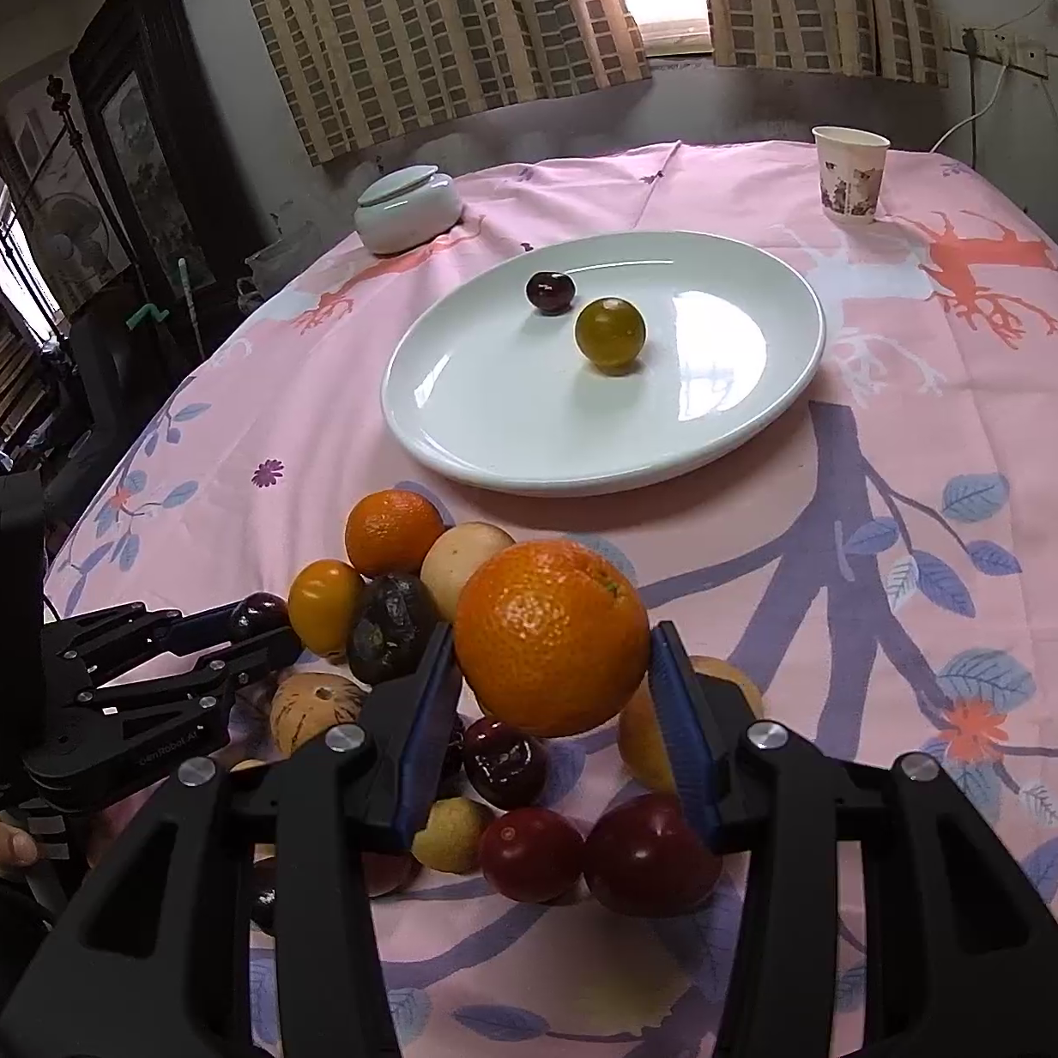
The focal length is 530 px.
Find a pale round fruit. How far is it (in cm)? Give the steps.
Position in the image: (462, 548)
Edge pixels: (432, 595), (488, 524)
Apparent size = sqrt((488 - 432)^2 + (595 - 524)^2) = 90 px
Actual size ≈ 3.6 cm
Distance = focal length * actual size / apparent size = 530 * 3.6 / 90 = 21.2 cm
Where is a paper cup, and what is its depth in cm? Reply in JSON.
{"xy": [849, 154], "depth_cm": 32.2}
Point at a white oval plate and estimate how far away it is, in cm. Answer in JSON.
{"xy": [491, 393], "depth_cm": 30.7}
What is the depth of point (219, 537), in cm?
29.4
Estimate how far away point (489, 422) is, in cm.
28.8
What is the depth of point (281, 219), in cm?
137.3
